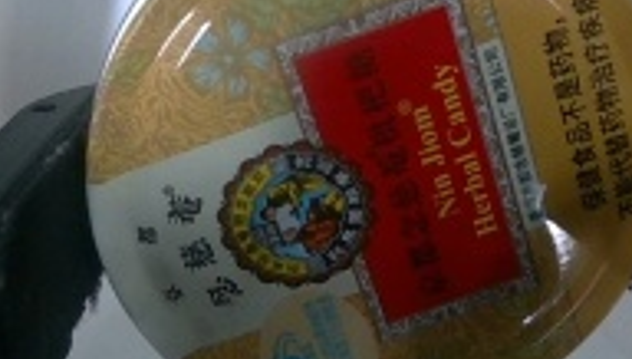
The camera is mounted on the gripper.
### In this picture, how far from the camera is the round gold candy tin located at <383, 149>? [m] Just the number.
0.079

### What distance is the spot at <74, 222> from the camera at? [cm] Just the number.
8.4

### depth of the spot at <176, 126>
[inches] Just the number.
3.1

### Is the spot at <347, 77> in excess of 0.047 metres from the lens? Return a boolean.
true

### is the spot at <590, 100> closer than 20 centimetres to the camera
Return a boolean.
true

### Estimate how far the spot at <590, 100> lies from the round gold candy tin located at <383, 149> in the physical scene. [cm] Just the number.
2.4

